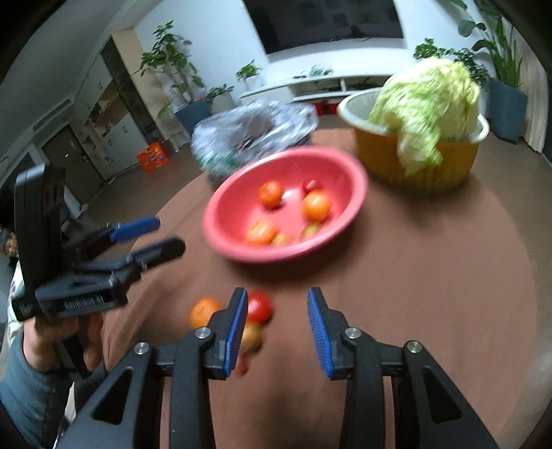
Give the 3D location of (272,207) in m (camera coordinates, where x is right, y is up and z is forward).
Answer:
(-0.007, 0.047, 0.309)

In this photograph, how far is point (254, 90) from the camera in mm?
1710

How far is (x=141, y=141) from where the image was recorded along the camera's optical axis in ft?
8.682

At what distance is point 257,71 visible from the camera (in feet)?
5.217

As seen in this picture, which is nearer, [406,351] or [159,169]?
[406,351]

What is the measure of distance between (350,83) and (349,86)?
0.032 m

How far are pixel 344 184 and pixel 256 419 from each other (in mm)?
276

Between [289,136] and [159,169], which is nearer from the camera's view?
[289,136]

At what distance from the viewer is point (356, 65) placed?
1388 mm

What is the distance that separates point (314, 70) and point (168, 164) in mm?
2028

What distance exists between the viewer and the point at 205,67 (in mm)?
1703

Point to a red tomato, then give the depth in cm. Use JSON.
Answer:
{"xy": [259, 306], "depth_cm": 18.9}

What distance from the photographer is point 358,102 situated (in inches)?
12.09

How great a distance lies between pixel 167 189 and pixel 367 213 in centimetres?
198.3

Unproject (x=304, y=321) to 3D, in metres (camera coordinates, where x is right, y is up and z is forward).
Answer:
(0.027, -0.077, 0.191)

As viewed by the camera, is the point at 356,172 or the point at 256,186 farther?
the point at 256,186

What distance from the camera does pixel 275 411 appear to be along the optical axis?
139mm

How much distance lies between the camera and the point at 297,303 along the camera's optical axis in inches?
8.06
